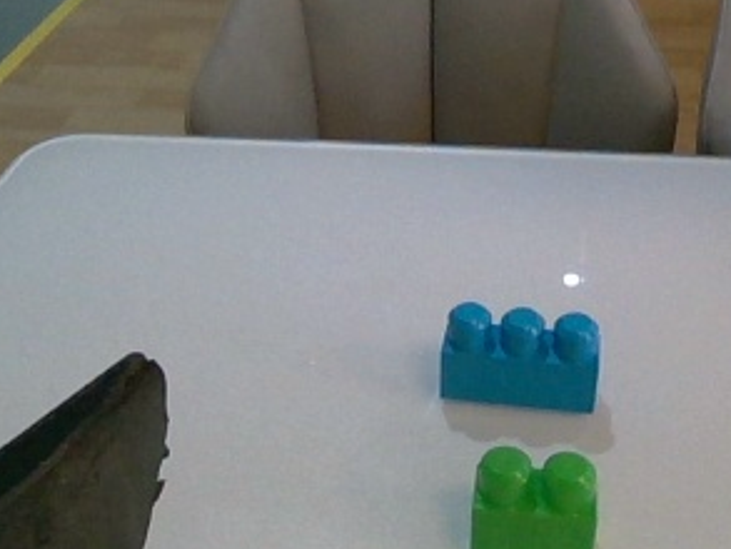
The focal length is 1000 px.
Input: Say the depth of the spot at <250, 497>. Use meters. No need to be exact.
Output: 0.57 meters, roughly.
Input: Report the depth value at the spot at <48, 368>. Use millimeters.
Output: About 676 millimeters from the camera.
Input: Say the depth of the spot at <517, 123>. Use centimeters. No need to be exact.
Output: It's 103 centimeters away.
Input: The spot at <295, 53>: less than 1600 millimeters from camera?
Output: yes
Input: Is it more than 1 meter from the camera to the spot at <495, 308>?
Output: no
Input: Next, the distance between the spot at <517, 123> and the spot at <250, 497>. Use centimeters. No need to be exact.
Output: Roughly 58 centimeters in a straight line.
